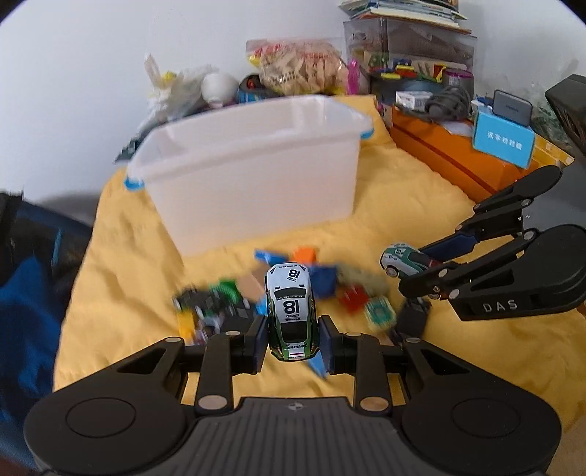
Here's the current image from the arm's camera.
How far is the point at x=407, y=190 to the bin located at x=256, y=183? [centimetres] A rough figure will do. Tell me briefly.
The distance is about 25 centimetres.
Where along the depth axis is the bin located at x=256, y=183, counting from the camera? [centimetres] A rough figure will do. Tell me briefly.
It's roughly 29 centimetres from the lens.
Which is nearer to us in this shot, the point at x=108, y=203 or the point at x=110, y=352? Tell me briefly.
The point at x=110, y=352, by the look of it.
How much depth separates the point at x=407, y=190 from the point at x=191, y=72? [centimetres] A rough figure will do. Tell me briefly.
My estimate is 12 centimetres.
